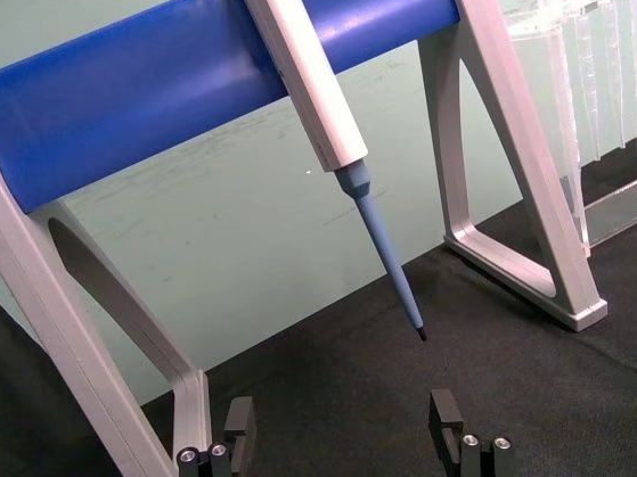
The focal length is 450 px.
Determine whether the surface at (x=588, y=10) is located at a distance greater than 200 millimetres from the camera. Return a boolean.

True

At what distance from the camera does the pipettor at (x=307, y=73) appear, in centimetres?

21.5 centimetres

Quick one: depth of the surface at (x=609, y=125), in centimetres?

78.3 centimetres

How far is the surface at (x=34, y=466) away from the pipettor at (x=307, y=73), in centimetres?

40.7 centimetres

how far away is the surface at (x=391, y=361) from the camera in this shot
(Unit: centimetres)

32.6 centimetres

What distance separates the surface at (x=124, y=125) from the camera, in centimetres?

23.3 centimetres

